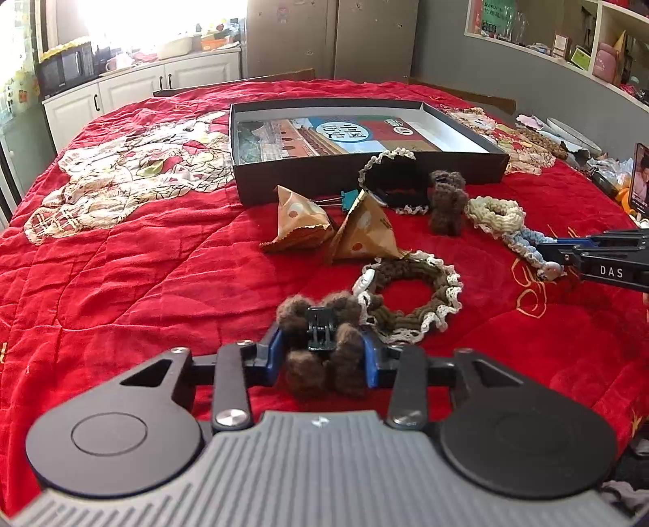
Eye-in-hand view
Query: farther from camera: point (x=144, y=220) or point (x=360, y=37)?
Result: Point (x=360, y=37)
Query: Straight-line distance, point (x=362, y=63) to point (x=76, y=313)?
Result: ~162.7 centimeters
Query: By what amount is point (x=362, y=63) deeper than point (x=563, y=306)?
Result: ~114.9 centimeters
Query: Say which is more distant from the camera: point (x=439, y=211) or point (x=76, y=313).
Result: Point (x=439, y=211)
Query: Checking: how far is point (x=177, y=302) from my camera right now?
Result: ~18.0 centimeters
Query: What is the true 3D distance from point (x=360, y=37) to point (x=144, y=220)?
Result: ~152.2 centimeters
